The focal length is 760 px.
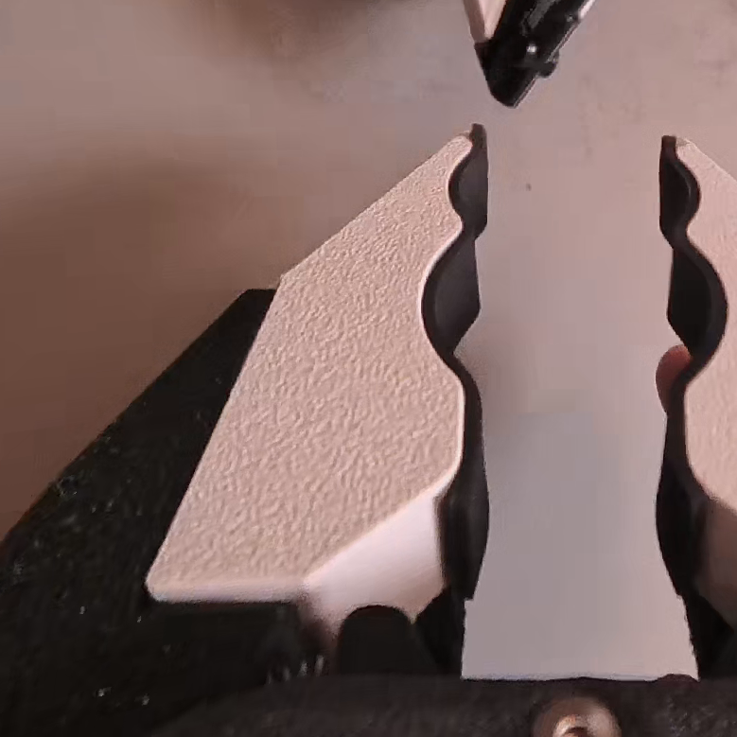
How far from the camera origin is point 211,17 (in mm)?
238

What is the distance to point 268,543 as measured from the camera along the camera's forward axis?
0.075m

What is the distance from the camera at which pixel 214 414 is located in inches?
3.44

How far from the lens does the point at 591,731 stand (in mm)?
56

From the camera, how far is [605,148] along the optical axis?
0.204 m
